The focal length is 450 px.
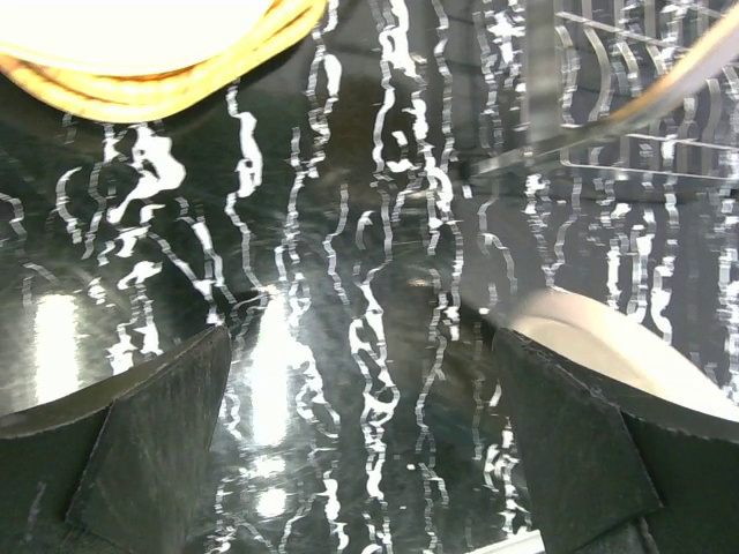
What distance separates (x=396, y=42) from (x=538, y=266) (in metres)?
0.214

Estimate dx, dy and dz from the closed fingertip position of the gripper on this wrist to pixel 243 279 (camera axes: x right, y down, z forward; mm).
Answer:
(-78, -20, 132)

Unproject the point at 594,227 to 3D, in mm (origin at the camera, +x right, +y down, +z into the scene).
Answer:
(207, -50, 417)

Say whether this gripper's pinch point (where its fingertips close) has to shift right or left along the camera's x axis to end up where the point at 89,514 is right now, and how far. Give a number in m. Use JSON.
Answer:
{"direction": "left", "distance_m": 0.044}

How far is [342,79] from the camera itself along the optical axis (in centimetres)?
30.8

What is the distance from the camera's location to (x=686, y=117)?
0.475 meters

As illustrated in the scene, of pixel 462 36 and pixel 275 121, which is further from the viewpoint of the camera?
pixel 462 36

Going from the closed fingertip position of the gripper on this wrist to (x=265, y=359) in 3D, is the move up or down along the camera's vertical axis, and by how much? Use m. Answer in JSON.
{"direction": "down", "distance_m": 0.031}

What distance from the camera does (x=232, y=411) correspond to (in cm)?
28.0

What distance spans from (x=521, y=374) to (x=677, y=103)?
0.594ft

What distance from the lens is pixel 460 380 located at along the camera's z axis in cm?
35.4

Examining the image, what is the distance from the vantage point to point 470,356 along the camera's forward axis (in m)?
0.358

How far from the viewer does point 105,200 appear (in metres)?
0.248

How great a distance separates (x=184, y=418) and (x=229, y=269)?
0.587 ft

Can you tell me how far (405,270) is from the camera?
331 millimetres

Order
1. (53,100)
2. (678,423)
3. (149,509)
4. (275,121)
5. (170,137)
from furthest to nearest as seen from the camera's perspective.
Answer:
(275,121) → (170,137) → (53,100) → (149,509) → (678,423)

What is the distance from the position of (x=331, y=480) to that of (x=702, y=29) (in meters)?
0.590

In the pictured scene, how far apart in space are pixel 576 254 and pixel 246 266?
293 mm

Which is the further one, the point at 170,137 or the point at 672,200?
the point at 672,200

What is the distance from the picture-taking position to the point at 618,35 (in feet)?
1.402

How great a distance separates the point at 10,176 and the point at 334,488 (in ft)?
0.876

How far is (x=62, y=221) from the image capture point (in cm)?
24.0

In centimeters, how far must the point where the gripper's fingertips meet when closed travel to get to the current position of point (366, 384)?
17.8

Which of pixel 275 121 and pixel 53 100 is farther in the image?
pixel 275 121

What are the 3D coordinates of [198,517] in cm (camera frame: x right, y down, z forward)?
(-10.6, 14.4, 27.2)

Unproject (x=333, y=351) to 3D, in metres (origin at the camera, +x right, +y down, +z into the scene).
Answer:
(-0.026, 0.048, 0.308)

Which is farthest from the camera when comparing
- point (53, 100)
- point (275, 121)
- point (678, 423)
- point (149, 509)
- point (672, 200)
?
point (672, 200)
